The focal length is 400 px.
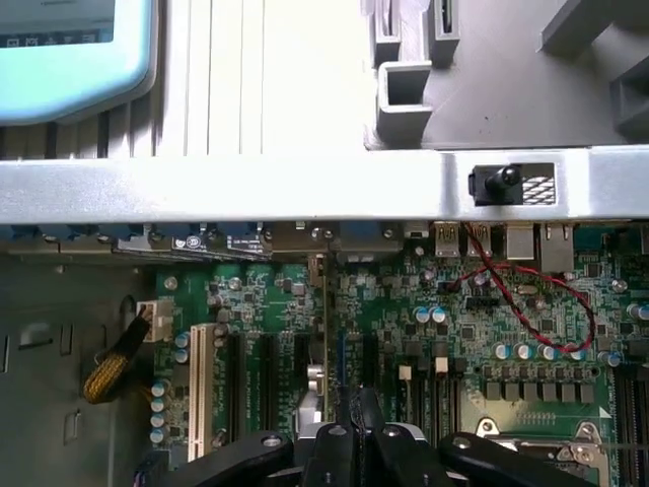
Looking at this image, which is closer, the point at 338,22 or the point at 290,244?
the point at 290,244

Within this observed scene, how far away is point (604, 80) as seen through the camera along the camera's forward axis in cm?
25.1

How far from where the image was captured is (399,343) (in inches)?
9.41

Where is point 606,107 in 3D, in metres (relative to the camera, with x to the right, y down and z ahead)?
(0.179, -0.089, 0.250)

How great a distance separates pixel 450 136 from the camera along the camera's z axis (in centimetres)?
25.7

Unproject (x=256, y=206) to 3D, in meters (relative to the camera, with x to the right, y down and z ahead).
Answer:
(-0.017, -0.010, 0.097)

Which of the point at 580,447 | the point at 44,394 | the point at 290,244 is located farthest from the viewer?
the point at 580,447

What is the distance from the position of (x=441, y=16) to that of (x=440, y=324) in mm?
187

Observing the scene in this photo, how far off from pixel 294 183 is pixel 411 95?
0.598 feet

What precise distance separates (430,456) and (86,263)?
17.0 centimetres

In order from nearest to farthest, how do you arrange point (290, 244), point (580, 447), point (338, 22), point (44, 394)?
point (290, 244) → point (44, 394) → point (580, 447) → point (338, 22)

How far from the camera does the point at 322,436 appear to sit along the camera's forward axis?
0.318ft

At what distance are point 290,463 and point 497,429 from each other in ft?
0.61

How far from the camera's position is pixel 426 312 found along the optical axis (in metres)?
0.23

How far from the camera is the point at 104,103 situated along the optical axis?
253 millimetres

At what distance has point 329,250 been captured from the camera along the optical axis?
0.14m

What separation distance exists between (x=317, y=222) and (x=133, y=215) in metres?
0.06

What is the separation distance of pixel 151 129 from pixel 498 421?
29.1 cm

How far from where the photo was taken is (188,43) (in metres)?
0.28

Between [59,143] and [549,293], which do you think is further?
[59,143]

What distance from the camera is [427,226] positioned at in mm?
214

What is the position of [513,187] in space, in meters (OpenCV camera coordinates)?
(0.045, -0.014, 0.093)

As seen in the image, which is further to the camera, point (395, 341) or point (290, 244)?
point (395, 341)
